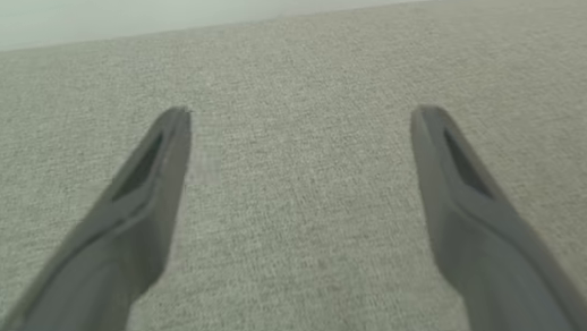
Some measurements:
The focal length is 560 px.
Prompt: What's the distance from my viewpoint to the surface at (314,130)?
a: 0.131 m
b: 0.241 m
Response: b: 0.241 m

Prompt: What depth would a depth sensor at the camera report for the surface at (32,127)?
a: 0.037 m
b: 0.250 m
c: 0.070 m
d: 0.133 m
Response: b: 0.250 m

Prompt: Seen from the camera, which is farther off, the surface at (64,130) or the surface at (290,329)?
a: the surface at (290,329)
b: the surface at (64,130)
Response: b: the surface at (64,130)

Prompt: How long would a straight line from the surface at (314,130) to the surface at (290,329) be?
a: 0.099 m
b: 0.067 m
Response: a: 0.099 m

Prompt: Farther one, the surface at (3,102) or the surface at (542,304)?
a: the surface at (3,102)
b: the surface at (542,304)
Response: a: the surface at (3,102)

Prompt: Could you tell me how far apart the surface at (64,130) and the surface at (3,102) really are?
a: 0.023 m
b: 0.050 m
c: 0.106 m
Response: b: 0.050 m

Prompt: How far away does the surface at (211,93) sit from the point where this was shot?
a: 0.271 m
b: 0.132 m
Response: a: 0.271 m

